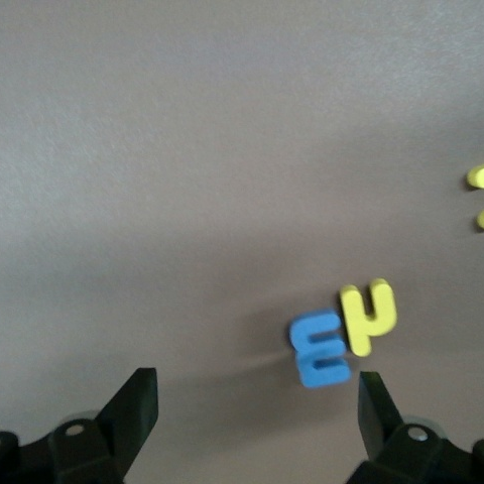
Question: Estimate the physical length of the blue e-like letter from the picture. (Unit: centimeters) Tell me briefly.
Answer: About 3.7 centimetres, I think.

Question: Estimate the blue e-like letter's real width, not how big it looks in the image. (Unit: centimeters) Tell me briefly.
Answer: Looks like 2.3 centimetres.

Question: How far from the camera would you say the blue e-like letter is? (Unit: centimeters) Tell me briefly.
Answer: 18.6 centimetres from the camera.

